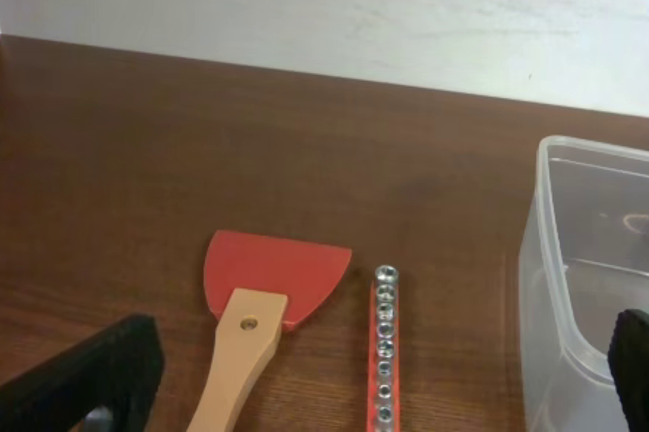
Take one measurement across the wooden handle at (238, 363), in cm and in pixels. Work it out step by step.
Real size ~ 2.7 cm
Edges: (213, 356), (261, 370)
Size in the image = sqrt((261 - 213)**2 + (370 - 356)**2) = 50 px
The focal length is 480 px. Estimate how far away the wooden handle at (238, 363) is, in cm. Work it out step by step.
Distance = focal length * real size / size in the image = 480 * 2.7 / 50 = 25.9 cm
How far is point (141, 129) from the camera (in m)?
0.465
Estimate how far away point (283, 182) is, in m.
0.419
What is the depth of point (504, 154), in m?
0.501
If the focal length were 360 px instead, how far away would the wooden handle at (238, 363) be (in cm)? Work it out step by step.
Distance = focal length * real size / size in the image = 360 * 2.7 / 50 = 19.4 cm
